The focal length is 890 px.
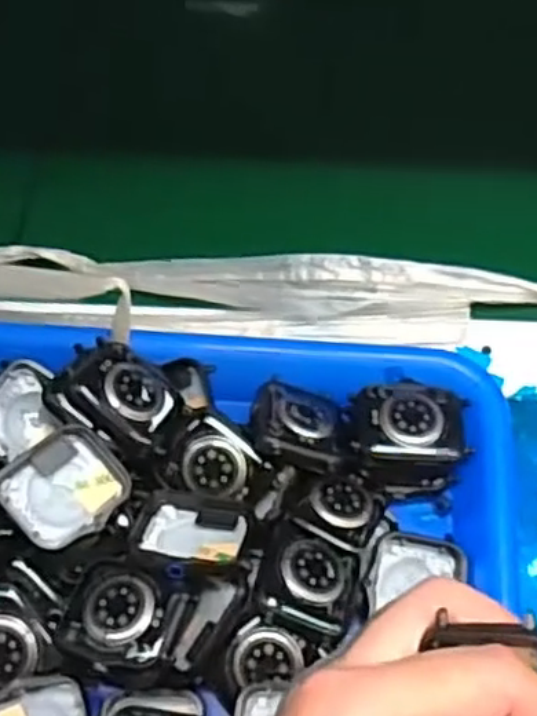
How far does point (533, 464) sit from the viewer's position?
0.38 meters

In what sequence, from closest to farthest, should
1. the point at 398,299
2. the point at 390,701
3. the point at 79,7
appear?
the point at 390,701 → the point at 398,299 → the point at 79,7

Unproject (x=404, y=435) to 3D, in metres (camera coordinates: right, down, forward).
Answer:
(0.054, 0.031, 0.349)

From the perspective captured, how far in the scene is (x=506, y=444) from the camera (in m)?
0.35

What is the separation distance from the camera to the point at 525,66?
1.31m

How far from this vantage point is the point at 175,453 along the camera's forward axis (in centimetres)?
35.0

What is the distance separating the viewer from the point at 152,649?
30.2cm

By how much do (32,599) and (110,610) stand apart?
36 mm

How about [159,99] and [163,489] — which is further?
[159,99]

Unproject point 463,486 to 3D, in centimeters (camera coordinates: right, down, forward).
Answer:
(8.0, 5.2, 35.9)

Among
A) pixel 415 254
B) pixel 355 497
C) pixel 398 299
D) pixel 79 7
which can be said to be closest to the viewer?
pixel 355 497

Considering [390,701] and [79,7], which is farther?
[79,7]

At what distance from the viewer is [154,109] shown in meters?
1.40

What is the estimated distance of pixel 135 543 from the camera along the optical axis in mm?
323

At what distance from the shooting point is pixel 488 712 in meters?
0.21

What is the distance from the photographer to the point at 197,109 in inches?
55.23

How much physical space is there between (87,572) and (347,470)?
0.352 ft

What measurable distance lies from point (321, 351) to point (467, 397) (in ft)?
0.21

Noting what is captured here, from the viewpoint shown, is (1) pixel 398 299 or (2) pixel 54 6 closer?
(1) pixel 398 299

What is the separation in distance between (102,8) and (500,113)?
0.59 meters

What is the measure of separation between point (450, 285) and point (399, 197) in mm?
1082

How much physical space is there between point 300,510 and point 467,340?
0.12 metres

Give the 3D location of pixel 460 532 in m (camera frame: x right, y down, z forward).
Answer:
(0.076, 0.069, 0.347)
